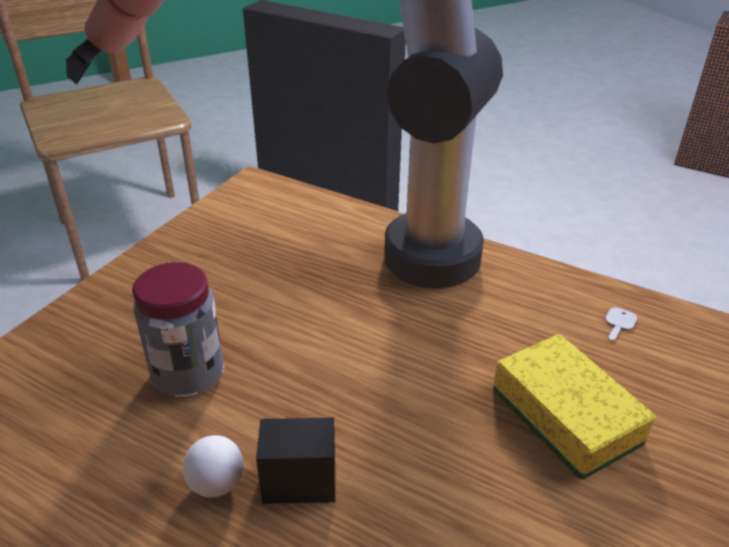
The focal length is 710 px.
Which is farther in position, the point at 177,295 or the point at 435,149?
the point at 435,149

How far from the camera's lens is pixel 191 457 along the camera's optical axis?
1.632 ft

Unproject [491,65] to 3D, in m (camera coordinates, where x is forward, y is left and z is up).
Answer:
(0.617, -0.111, 0.181)

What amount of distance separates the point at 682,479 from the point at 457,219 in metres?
0.299

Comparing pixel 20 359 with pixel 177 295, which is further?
pixel 20 359

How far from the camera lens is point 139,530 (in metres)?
0.494

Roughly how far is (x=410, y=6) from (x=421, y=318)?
278 mm

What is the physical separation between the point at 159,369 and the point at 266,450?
0.136 m

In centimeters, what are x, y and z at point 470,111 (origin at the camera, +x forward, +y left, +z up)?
(58.7, -8.8, 13.4)

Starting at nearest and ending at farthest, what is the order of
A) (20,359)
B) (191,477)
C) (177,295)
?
(191,477)
(177,295)
(20,359)

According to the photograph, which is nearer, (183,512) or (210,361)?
(183,512)

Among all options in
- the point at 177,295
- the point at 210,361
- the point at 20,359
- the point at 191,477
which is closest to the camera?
the point at 191,477

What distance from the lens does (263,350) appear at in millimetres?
638

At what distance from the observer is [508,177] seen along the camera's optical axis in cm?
277.7

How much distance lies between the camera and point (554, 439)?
1.779 feet

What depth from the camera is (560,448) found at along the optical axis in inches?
21.19

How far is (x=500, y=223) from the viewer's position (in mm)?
2514

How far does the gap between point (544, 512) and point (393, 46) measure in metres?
1.698

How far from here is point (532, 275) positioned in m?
0.728

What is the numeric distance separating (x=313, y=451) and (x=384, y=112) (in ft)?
5.701

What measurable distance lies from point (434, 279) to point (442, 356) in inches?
3.70

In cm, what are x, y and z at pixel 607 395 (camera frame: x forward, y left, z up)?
(55.2, -18.9, -9.5)

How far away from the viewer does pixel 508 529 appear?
0.497 meters
